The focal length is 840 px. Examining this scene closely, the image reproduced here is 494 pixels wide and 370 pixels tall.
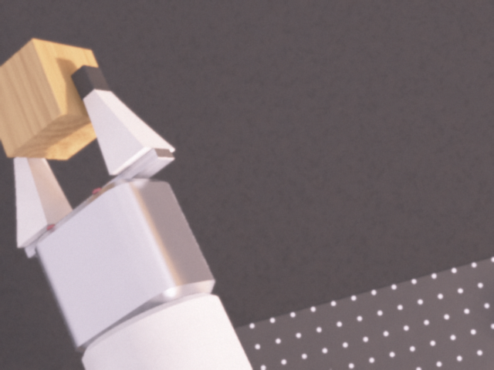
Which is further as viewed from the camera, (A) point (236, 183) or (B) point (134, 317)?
(A) point (236, 183)

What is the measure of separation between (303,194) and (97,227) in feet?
3.433

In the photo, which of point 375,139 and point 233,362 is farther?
point 375,139

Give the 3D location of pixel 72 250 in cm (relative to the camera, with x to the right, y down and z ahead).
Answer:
(-8.1, 3.0, 38.9)

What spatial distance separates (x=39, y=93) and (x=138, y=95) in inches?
41.36

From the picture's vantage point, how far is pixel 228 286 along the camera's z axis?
54.64 inches

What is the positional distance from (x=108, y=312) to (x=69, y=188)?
1066 millimetres

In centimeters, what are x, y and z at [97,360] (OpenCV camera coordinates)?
(-6.5, 7.6, 36.5)

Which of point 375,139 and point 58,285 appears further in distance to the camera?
point 375,139

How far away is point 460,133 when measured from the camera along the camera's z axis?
143.3 cm

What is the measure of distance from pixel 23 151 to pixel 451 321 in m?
0.491

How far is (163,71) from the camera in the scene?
4.757 feet

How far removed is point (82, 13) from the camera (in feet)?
4.814

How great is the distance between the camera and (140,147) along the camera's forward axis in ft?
1.251

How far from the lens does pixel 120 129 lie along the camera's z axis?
0.390m

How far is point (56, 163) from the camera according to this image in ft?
4.664

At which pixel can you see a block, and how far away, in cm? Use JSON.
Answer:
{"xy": [44, 102], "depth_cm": 40.0}

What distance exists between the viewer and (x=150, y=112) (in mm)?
1437
